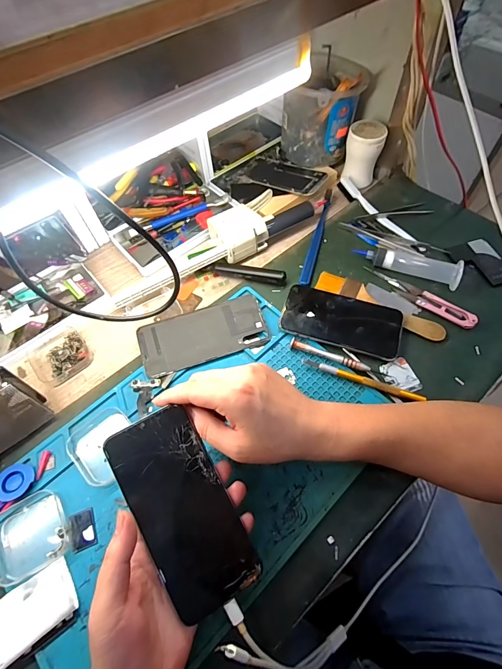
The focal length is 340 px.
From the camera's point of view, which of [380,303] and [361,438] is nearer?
[361,438]

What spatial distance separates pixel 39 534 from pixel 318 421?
0.278 meters

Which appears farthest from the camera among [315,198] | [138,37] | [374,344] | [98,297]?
[315,198]

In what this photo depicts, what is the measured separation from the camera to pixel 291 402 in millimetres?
286

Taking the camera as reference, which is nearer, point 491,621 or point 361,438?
point 361,438

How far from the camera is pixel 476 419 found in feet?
0.990

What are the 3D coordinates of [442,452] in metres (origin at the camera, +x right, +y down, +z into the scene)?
(0.164, 0.102, 0.292)

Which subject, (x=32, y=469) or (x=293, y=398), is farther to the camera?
(x=32, y=469)

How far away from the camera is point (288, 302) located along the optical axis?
0.431 m

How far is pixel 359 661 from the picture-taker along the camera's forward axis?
1.390 feet

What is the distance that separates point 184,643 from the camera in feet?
0.833

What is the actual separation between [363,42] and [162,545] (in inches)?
26.08

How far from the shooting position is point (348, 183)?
0.531 meters

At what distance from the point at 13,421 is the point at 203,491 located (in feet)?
0.693

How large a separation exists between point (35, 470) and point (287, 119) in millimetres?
572

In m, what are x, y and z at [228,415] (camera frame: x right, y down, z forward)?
(-0.018, 0.064, 0.272)

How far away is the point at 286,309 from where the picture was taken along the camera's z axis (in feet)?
1.397

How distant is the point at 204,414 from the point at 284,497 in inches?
4.64

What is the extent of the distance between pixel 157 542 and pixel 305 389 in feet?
0.669

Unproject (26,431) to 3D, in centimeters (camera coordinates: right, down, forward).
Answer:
(-23.7, 10.3, 36.2)

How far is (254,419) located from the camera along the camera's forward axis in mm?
267

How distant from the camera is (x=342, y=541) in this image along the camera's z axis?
31.0 cm

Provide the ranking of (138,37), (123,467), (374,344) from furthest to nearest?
1. (374,344)
2. (123,467)
3. (138,37)
